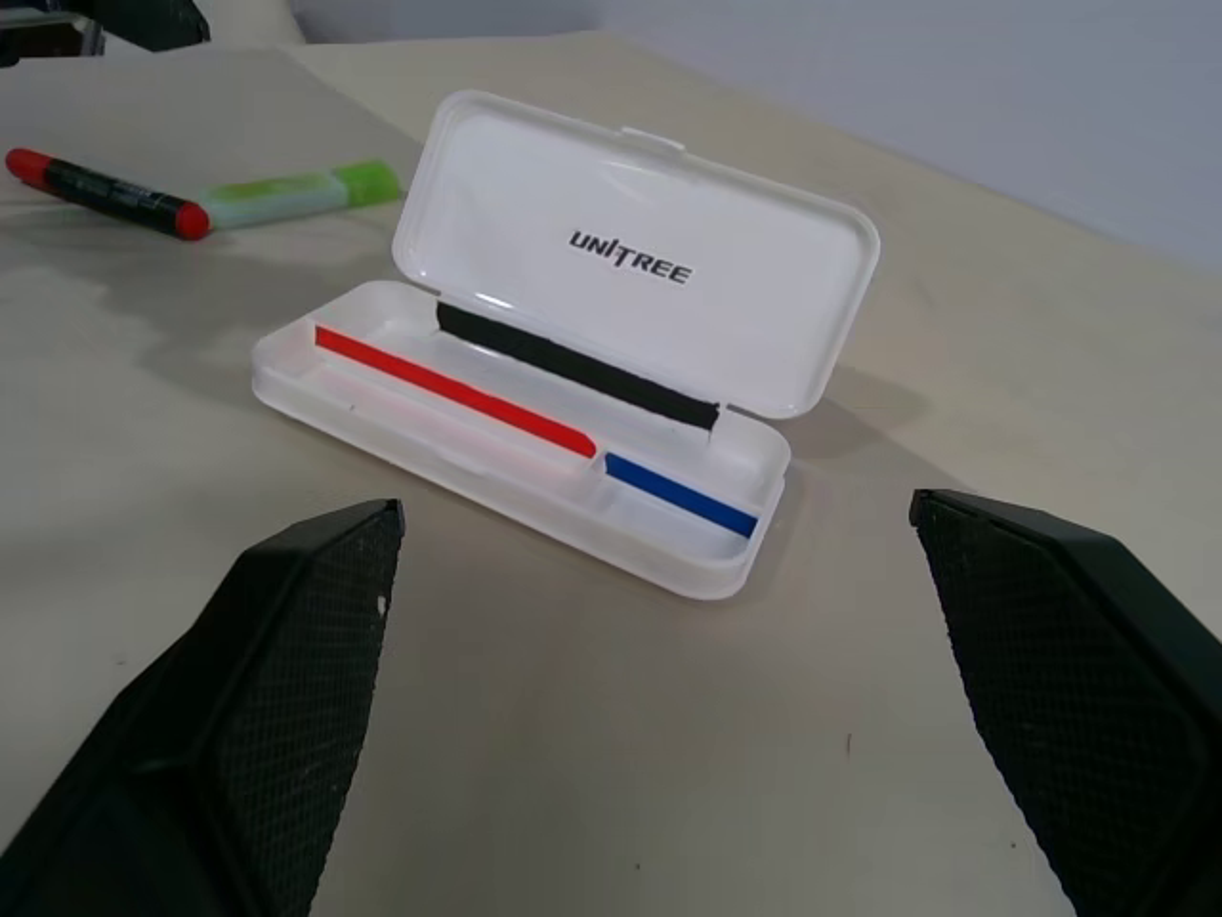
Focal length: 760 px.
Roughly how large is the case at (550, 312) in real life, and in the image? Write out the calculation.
True size ≈ 16.9 cm
Opposite edges: (393, 248), (798, 414)
Apparent size = √((798 − 393)² + (414 − 248)²) = 438 px
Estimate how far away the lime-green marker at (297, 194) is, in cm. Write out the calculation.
True size ≈ 10.6 cm
Opposite edges: (206, 210), (397, 178)
Apparent size = √((397 − 206)² + (210 − 178)²) = 194 px
Depth = focal length × true size / apparent size = 760 × 10.6 / 194 = 41.5 cm
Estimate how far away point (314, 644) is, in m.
0.07
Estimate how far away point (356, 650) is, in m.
0.08
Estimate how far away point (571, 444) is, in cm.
28.0
